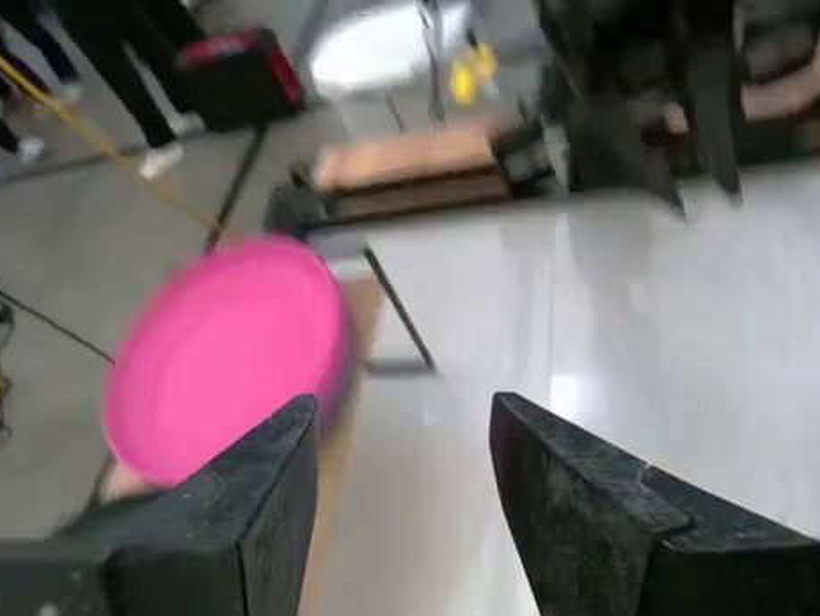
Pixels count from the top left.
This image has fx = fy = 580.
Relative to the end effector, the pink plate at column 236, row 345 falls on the left.
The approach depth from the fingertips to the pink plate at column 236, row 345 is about 29.3 centimeters.
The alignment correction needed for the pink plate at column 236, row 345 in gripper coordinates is 10.2 centimeters left and 10.2 centimeters down.
